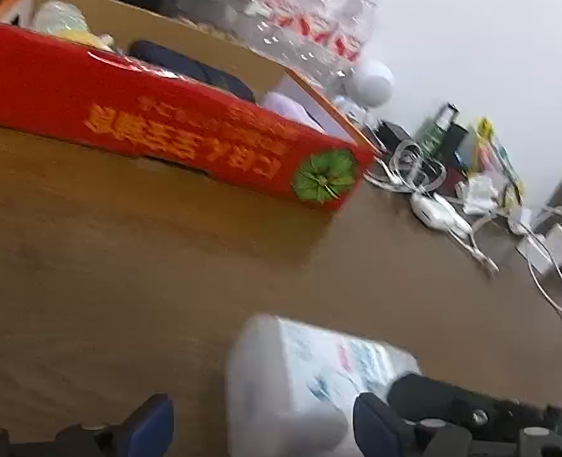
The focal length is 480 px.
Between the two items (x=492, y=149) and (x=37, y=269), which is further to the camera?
(x=492, y=149)

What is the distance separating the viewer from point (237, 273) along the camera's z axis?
0.930 feet

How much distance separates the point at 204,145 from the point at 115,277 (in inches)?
5.81

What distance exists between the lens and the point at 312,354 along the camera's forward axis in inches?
7.27

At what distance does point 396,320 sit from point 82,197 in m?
0.23

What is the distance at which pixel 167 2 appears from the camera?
0.51m

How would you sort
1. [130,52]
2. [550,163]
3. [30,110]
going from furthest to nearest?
1. [550,163]
2. [130,52]
3. [30,110]

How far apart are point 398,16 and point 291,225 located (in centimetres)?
53.3

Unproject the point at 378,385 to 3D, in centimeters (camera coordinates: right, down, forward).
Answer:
(4.1, 6.4, 18.7)

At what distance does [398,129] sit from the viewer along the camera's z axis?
80.6 centimetres

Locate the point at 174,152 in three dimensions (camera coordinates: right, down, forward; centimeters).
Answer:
(-7.7, -5.7, 33.9)

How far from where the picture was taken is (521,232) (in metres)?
0.87

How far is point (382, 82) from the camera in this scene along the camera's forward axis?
721 millimetres

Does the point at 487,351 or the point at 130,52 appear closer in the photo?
the point at 487,351

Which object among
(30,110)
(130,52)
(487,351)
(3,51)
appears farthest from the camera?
(130,52)

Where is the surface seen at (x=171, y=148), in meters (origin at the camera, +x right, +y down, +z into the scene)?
(-0.078, -0.059, 0.336)

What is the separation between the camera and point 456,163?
2.884ft

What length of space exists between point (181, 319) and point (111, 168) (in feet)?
0.44

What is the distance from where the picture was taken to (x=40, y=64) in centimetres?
26.1

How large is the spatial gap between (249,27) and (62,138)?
12.92 inches

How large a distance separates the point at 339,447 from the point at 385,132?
0.70 meters

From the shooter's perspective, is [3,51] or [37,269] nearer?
[37,269]

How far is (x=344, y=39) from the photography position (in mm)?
681
